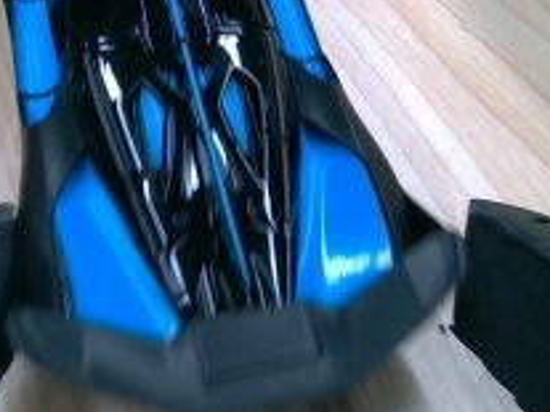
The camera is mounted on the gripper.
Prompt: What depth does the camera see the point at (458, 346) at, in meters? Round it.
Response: 0.12 m

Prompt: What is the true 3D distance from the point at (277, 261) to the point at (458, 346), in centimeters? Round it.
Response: 6 cm

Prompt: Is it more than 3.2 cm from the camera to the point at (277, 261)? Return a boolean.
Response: True

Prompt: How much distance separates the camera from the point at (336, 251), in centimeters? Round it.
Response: 8 cm

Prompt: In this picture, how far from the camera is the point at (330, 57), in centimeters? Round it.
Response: 15 cm

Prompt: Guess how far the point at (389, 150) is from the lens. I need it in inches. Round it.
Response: 6 in

